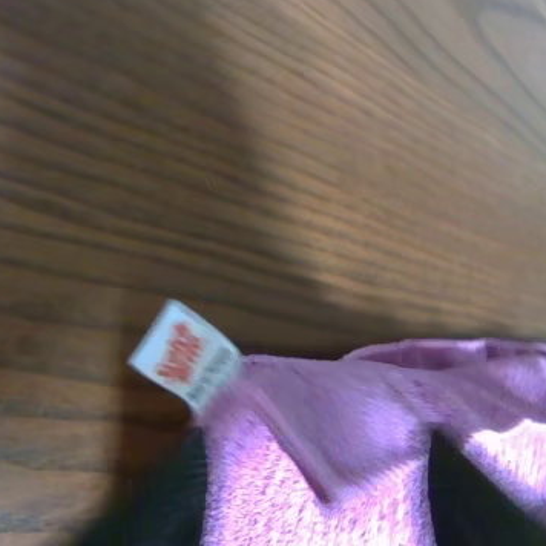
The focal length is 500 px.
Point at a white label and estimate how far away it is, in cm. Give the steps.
Pixel: (186, 355)
Edges: (165, 387), (211, 325)
Apparent size = sqrt((211 - 165)^2 + (387 - 325)^2) = 77 px
Actual size ≈ 2.2 cm
Depth = focal length * actual size / apparent size = 500 * 2.2 / 77 = 14.3 cm
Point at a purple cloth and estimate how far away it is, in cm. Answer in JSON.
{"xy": [319, 425], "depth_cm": 15.4}
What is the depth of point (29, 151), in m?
0.121
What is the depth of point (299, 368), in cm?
16.8
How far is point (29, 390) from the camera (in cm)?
12.0
